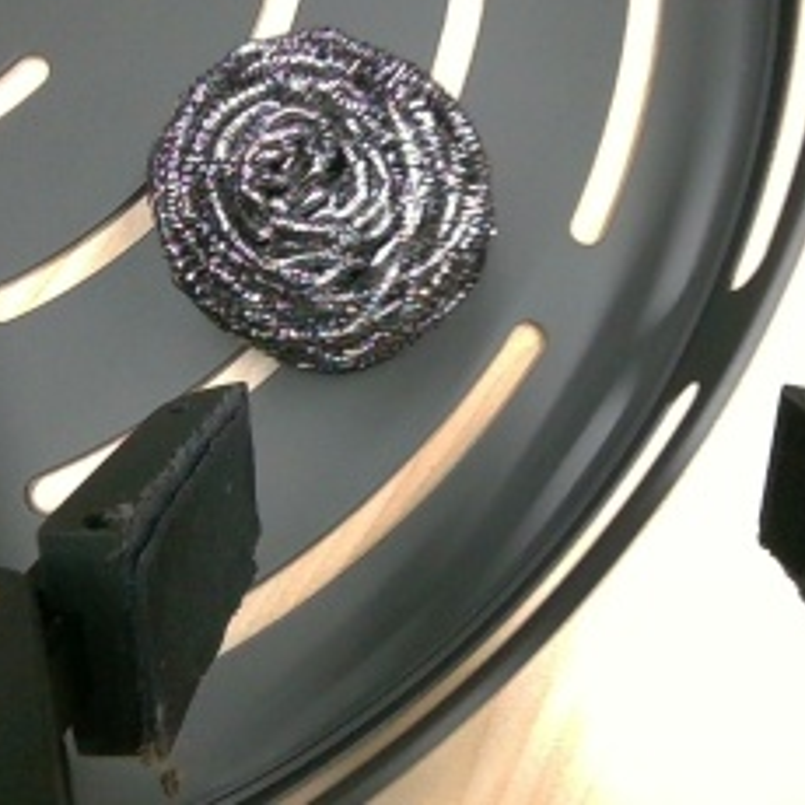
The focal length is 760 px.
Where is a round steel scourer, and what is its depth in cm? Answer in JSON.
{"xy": [316, 159], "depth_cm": 12.3}
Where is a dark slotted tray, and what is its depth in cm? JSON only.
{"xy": [26, 390], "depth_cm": 15.6}
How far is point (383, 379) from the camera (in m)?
0.160
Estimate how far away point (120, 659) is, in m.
0.067
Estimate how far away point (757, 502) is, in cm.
16.1
